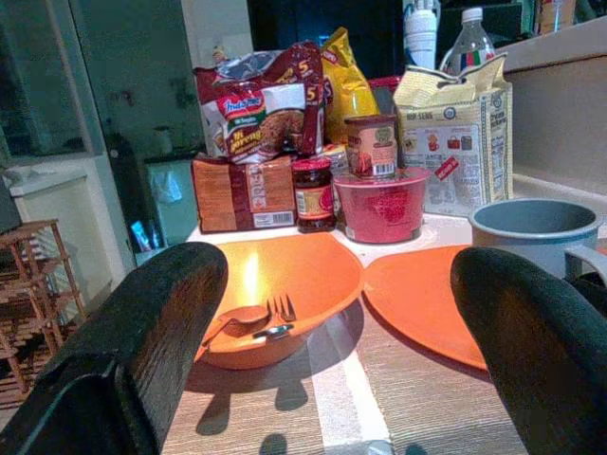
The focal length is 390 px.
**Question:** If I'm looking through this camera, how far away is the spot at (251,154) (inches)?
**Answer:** Approx. 23.2 in.

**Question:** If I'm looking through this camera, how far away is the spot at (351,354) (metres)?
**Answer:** Approx. 0.285 m.

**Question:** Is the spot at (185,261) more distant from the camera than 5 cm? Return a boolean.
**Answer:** True

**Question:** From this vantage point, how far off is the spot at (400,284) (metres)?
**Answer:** Approx. 0.353 m.

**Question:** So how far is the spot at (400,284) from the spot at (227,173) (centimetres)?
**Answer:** Approx. 34.2 cm.

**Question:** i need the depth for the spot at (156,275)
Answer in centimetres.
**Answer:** Approx. 7.6 cm.

